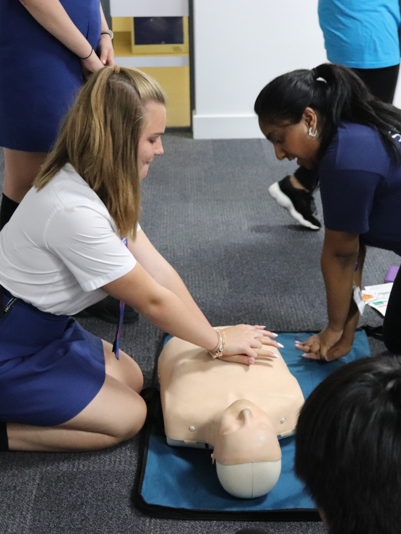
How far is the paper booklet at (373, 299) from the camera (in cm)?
228.9
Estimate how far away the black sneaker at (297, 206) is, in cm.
281.4
